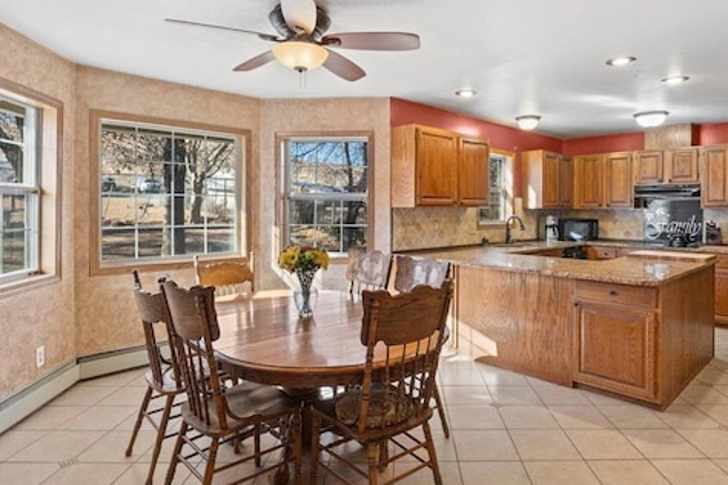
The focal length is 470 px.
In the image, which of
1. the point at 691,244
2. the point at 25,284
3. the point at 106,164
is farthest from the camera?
the point at 691,244

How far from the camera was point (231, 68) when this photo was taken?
3.76m

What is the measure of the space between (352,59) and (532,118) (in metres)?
2.45

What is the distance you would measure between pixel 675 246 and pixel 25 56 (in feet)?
21.2

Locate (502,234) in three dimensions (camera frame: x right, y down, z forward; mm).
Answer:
(1821, -113, 5948)

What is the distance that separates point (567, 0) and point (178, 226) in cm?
365

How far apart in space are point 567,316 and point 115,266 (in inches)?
143

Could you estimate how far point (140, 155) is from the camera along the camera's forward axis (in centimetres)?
423

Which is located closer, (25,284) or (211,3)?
(211,3)

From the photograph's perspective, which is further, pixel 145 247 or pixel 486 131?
pixel 486 131

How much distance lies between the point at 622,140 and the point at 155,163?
5686 millimetres

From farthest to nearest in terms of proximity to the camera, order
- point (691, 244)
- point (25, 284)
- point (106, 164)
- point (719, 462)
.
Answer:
point (691, 244)
point (106, 164)
point (25, 284)
point (719, 462)

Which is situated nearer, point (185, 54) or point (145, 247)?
point (185, 54)

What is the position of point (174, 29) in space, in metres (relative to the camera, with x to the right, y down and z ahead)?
(-1.17, -1.33, 2.99)

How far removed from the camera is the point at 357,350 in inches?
82.3

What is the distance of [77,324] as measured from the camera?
3.97 m

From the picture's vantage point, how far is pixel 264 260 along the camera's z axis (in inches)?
187

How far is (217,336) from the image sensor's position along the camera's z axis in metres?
1.97

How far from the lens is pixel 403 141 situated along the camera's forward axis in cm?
441

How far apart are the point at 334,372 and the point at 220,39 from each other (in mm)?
2353

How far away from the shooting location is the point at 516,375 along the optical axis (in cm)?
373

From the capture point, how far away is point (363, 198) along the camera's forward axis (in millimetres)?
4663

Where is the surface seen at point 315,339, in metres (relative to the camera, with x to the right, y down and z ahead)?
(-0.22, 0.45, 2.26)
